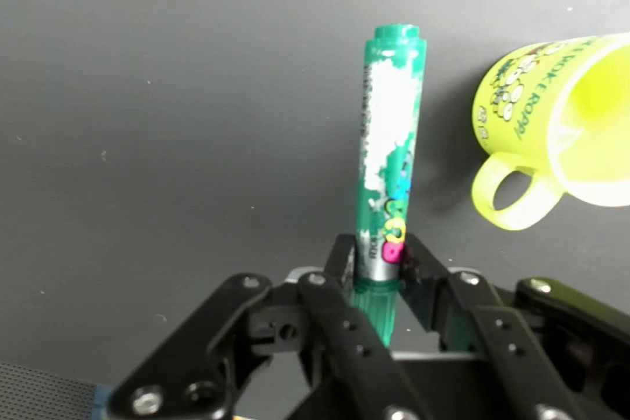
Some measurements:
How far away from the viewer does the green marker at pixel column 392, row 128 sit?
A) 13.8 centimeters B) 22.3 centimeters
A
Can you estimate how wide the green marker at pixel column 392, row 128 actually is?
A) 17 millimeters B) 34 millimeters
A
